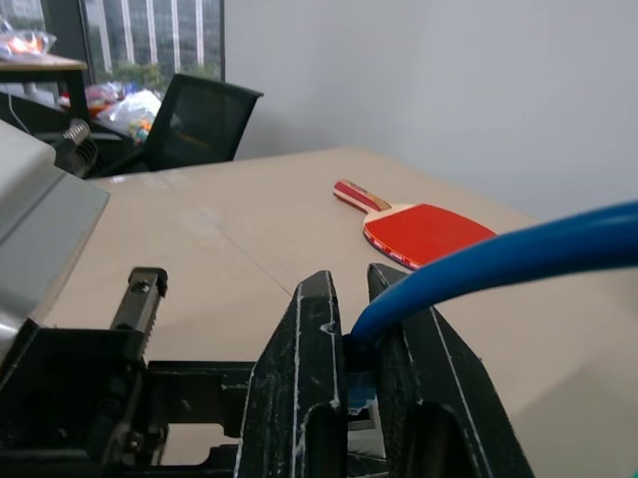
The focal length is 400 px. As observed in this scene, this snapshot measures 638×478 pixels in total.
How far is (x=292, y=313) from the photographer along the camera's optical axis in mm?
76

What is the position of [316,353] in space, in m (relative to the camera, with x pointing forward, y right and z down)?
(0.064, 0.000, 0.018)

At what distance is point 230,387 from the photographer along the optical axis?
0.13m

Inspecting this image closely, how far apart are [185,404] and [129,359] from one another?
0.088 ft

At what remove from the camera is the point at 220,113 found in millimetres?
952

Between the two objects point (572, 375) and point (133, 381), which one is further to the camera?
point (572, 375)

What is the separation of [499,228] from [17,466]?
0.52 metres

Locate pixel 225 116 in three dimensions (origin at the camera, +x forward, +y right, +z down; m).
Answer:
(0.943, -0.221, -0.290)

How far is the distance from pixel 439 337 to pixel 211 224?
41.2 cm

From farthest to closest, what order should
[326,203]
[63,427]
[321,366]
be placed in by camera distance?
[326,203] → [63,427] → [321,366]

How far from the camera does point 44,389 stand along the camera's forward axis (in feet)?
0.33

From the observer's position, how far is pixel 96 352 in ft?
0.37

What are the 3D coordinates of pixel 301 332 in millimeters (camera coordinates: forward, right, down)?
(69, -3, 16)

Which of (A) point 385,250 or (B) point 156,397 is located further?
(A) point 385,250

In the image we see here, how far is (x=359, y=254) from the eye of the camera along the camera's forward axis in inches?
16.63

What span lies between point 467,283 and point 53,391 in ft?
0.34

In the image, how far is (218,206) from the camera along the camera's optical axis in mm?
494

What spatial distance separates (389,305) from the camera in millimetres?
64

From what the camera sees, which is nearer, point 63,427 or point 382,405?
point 382,405

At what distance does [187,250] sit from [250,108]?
1.971 feet

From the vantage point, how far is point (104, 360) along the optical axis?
0.11 metres

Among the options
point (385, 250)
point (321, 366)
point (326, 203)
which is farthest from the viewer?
point (326, 203)

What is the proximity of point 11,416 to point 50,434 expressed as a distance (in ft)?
0.04
